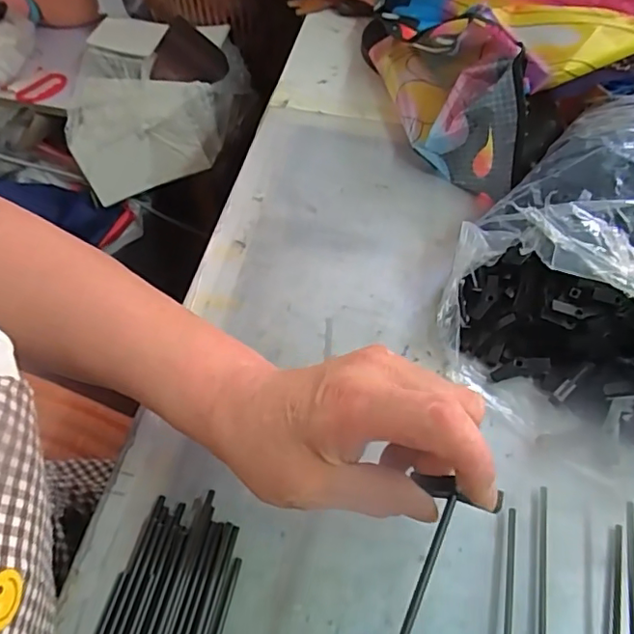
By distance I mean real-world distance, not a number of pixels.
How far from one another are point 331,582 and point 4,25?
97.5cm

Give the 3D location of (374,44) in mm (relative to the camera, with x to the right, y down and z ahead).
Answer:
(63, -296, 570)

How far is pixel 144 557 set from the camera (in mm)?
314

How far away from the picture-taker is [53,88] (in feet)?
2.87

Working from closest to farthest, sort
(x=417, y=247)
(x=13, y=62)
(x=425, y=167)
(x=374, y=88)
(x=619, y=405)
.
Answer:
(x=619, y=405) → (x=417, y=247) → (x=425, y=167) → (x=374, y=88) → (x=13, y=62)

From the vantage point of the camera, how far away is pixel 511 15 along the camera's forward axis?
19.69 inches

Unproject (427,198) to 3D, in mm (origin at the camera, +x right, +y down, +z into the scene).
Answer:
(102, -110, 489)

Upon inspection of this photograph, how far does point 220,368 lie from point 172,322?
0.05 meters

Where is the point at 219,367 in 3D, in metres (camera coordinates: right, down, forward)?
(-0.047, 0.024, 0.280)

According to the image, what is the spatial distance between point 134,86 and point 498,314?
2.345ft

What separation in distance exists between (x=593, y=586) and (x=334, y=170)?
37.5cm

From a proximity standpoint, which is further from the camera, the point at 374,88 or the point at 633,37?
the point at 374,88

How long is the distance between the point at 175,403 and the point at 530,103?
0.45 metres

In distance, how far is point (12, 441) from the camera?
0.732ft

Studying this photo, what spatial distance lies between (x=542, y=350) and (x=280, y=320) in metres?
0.19

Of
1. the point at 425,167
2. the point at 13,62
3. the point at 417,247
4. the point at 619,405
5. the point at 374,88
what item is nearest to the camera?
the point at 619,405

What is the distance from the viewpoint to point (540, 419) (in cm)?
36.4

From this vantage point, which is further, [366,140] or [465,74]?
[366,140]

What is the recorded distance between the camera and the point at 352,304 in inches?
16.43

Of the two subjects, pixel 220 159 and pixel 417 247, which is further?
pixel 220 159

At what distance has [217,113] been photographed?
0.88 m

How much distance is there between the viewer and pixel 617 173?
1.232ft

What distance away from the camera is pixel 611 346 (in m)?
0.36
